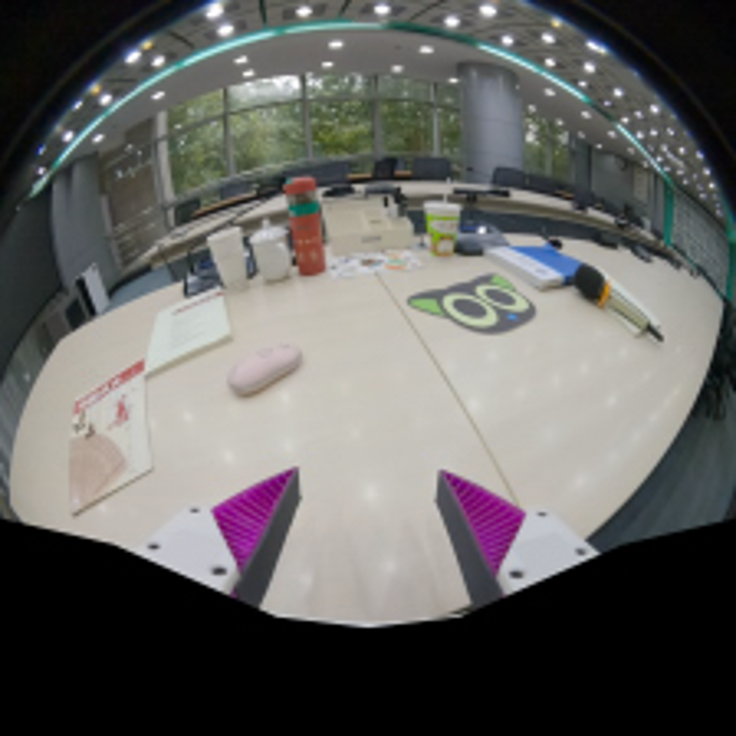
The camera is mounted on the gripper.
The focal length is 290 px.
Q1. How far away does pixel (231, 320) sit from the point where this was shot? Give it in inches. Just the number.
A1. 19.3

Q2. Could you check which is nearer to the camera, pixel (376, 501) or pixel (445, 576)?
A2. pixel (445, 576)

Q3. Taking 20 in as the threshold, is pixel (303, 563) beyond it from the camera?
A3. no

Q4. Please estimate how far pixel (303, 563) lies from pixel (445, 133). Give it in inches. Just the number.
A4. 264.8

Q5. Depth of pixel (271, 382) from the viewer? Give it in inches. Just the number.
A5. 14.1

